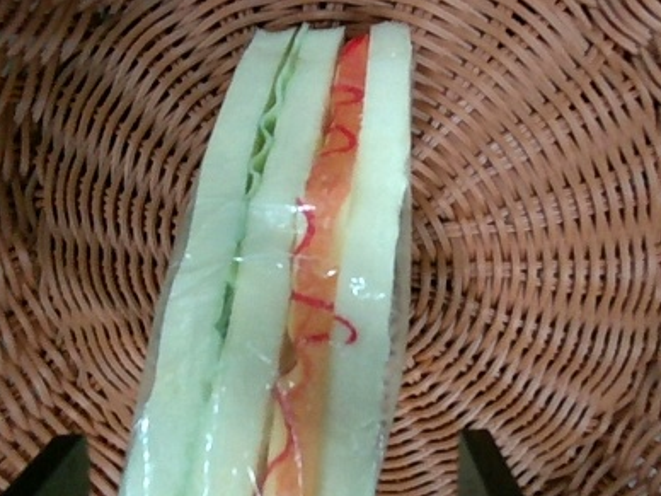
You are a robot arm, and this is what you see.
Q: does the camera sit more than 42 cm from the surface at (455, 399)
A: No.
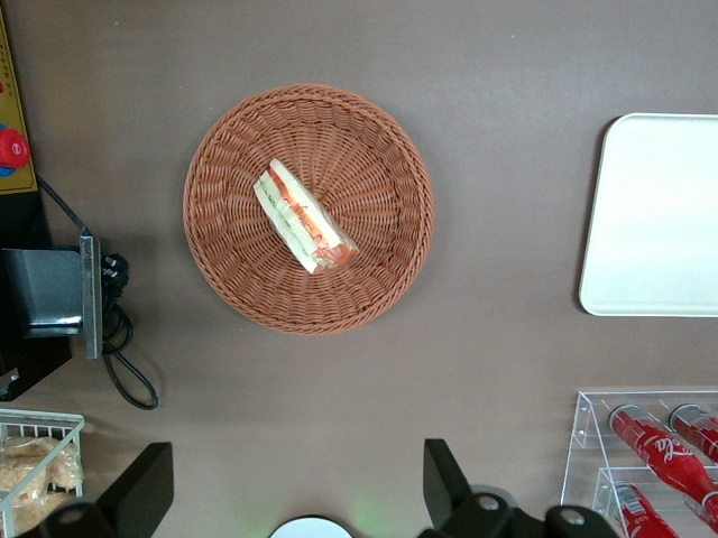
Q: does the camera sit more than 100 cm from the surface at (272, 285)
A: No.
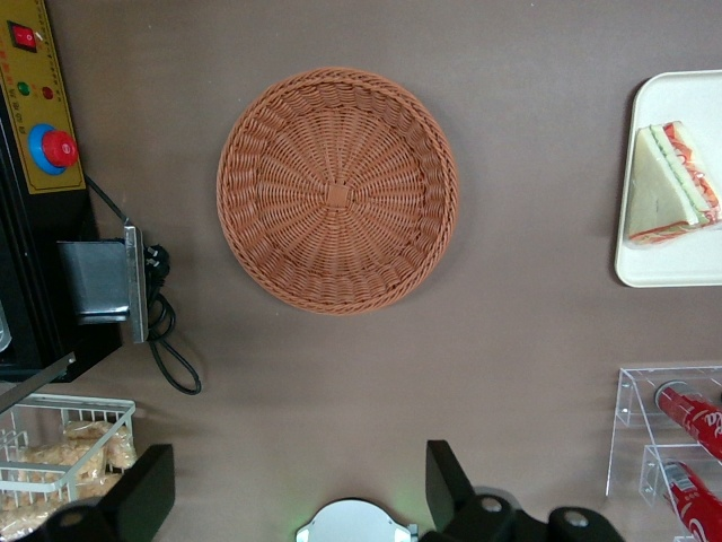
Q: does the camera sit more than 100 cm from the basket at (336, 188)
A: No.
